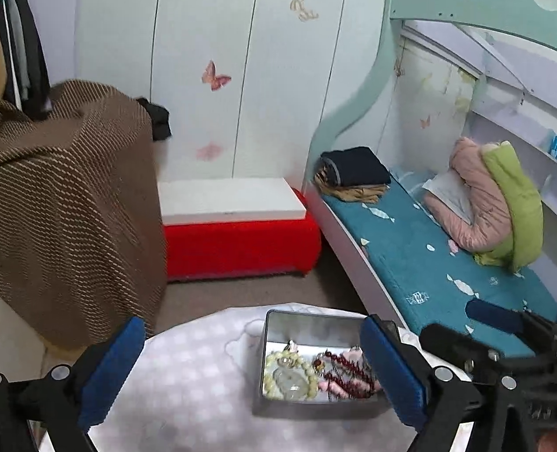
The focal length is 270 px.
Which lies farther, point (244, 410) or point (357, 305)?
point (357, 305)

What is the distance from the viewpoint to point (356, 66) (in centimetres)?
112.5

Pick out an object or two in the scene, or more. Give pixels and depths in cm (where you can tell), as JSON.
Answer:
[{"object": "tin", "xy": [274, 407], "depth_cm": 19.7}, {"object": "teal cover", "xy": [428, 256], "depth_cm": 98.0}, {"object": "red beads", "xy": [346, 364], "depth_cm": 27.2}, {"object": "bracelet", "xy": [289, 375]}]

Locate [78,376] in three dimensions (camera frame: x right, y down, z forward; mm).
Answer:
(-61, 46, 56)

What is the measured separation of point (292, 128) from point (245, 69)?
0.368m

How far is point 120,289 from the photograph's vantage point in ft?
1.674

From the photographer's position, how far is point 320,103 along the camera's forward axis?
1208 millimetres

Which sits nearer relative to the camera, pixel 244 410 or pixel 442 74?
pixel 244 410

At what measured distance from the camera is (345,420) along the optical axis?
0.228 meters

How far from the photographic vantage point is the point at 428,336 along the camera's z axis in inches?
4.97

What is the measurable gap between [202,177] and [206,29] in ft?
2.330

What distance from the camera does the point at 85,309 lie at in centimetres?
49.0

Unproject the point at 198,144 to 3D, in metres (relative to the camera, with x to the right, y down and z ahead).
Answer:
(-0.359, -0.379, 1.168)

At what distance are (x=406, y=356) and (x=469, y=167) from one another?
4.507 ft

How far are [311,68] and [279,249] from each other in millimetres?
847

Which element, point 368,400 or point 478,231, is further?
point 478,231

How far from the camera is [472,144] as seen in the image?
42.32 inches

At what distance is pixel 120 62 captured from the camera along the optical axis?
0.825 m
